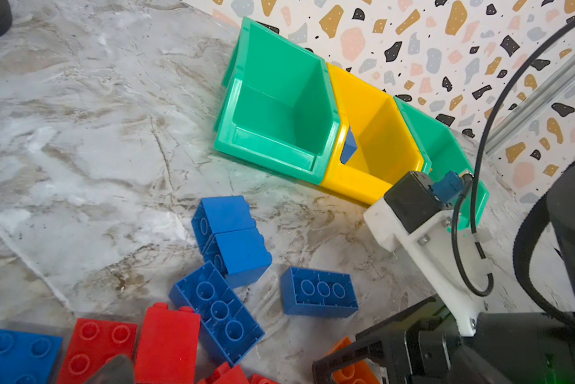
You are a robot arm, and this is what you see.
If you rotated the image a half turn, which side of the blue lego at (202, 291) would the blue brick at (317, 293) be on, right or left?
Left
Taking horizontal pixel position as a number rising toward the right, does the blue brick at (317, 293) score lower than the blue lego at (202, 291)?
No
